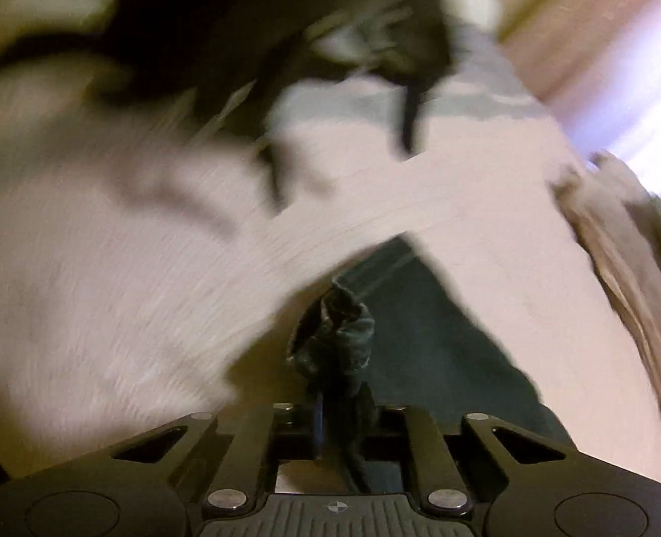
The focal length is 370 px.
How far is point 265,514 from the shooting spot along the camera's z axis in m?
0.051

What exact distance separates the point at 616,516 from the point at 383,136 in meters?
0.326

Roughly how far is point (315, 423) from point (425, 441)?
2.9 cm

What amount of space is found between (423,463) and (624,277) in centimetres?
71.0

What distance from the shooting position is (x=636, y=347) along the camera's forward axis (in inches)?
20.52

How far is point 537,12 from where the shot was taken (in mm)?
1203

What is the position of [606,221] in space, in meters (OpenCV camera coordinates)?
(0.502, -0.096, 0.551)

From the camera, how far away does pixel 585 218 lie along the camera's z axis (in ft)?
1.859

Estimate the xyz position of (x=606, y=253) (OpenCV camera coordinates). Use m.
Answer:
(0.505, -0.037, 0.555)

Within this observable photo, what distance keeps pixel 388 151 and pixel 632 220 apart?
57.2 centimetres

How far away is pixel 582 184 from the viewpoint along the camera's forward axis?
1.871 ft

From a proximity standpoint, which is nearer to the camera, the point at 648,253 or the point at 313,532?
the point at 313,532

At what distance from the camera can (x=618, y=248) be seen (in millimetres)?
545

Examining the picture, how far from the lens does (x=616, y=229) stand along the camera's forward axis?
54.7 cm

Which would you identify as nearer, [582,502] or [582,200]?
[582,502]

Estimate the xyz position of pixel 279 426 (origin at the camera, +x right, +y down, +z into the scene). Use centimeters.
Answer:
(-1.2, 3.8, 8.5)

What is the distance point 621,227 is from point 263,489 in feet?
2.448

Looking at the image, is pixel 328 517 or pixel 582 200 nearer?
pixel 328 517

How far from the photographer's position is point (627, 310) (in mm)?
547

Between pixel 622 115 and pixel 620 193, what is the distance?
0.925 meters

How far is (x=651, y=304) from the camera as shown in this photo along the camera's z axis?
522mm
